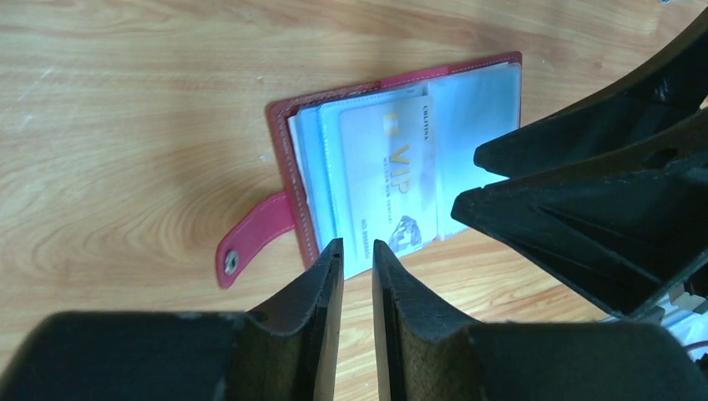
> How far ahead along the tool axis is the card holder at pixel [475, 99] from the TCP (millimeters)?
It's 95 millimeters.
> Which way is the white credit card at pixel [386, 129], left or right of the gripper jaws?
Right, no doubt.
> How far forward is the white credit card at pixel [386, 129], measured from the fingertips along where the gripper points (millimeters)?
It's 65 millimeters.
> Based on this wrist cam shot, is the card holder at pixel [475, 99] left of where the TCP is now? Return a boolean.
False
